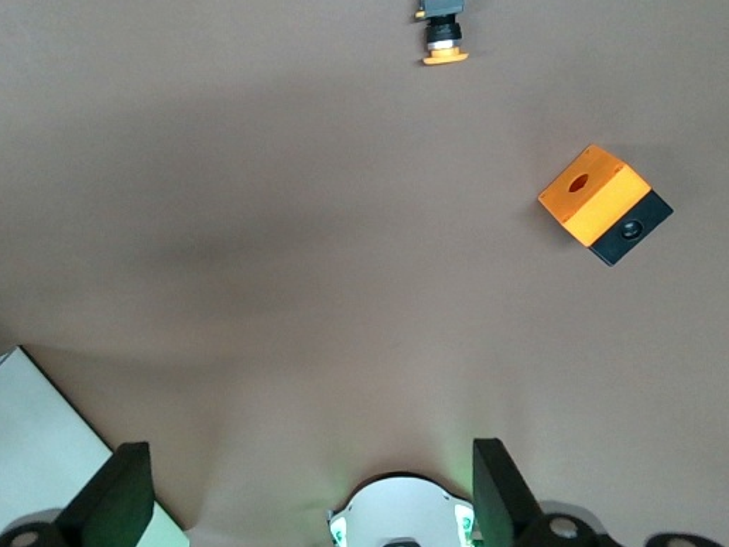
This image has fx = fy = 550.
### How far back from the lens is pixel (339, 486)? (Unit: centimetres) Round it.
71

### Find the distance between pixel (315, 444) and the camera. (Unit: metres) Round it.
0.68

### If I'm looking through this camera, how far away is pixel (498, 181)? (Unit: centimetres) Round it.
53

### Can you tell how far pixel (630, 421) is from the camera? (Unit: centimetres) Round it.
67

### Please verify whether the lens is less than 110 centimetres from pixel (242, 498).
Yes.

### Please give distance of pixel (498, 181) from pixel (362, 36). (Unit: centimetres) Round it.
19

